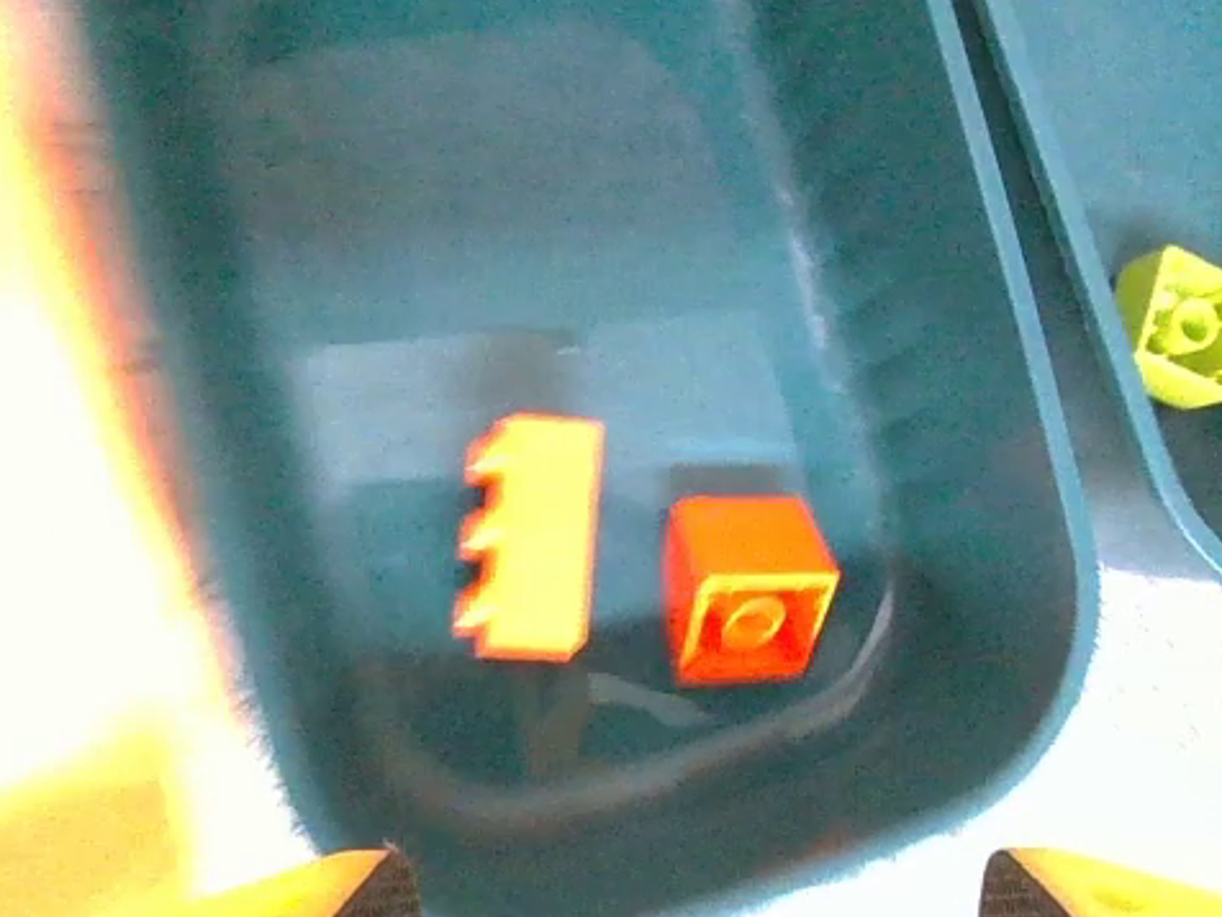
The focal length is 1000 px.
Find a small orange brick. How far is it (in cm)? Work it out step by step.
Pixel: (753, 574)
Edges: (750, 497), (750, 681)
Size in pixels = 681 - 497 = 184 px
Actual size ≈ 4.4 cm
Distance from the camera = focal length × actual size / size in pixels = 1000 × 4.4 / 184 = 23.9 cm
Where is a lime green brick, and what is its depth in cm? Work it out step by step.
Pixel: (1187, 309)
Edges: (1158, 399), (1200, 256)
Size in pixels = √((1200 - 1158)² + (399 - 256)²) = 149 px
Actual size ≈ 3.9 cm
Distance from the camera = focal length × actual size / size in pixels = 1000 × 3.9 / 149 = 26.2 cm
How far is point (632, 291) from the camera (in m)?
0.250
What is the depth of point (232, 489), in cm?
17.2
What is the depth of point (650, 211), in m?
0.253
